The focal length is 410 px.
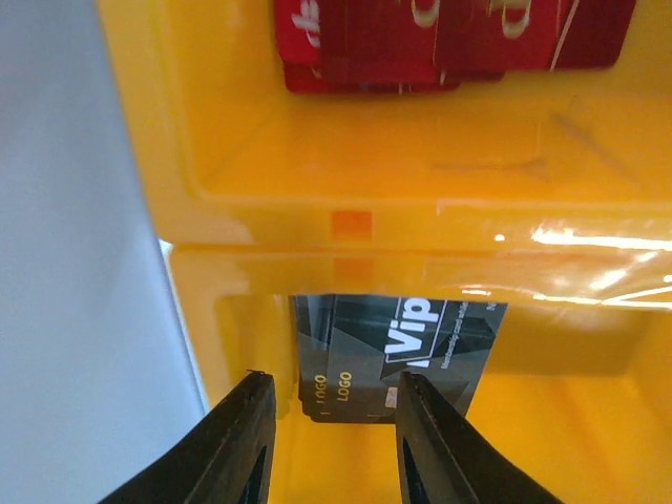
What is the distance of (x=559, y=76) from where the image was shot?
12.0 cm

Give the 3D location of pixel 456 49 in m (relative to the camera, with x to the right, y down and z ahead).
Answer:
(0.034, -0.055, 0.113)

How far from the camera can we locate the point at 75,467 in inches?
6.01

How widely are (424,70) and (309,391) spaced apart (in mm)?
115

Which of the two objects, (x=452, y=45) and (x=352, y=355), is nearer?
(x=452, y=45)

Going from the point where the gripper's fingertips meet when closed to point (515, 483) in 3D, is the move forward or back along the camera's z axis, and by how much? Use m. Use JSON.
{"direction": "back", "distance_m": 0.043}

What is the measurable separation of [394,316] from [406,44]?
0.08 m

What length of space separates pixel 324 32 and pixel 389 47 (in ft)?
0.06

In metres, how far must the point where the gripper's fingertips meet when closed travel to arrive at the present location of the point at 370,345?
0.05

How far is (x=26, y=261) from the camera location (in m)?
0.12

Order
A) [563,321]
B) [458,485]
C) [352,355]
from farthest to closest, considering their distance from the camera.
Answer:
[563,321], [352,355], [458,485]

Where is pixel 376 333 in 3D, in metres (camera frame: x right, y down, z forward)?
(0.014, 0.028, 0.136)

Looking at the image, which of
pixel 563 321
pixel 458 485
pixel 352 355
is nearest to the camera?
pixel 458 485

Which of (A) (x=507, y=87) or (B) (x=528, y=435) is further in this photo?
(B) (x=528, y=435)

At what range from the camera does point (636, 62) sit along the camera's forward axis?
0.12m

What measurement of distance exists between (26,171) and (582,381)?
222 millimetres

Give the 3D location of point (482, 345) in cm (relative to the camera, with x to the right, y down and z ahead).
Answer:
(5.0, 3.2, 13.6)

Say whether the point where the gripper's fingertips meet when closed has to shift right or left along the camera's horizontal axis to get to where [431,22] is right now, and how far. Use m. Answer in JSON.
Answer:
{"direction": "right", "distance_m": 0.026}

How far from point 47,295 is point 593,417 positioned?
207 millimetres

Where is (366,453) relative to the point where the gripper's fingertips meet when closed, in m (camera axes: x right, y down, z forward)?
(0.012, 0.042, 0.057)

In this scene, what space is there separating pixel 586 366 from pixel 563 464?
48 mm

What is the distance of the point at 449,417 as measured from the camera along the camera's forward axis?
70 mm

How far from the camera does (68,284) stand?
0.459 ft

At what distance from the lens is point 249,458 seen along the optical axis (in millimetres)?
75

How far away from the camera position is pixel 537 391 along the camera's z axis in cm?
17.4

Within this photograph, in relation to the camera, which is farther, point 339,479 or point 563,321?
point 563,321

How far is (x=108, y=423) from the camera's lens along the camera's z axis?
0.550 feet
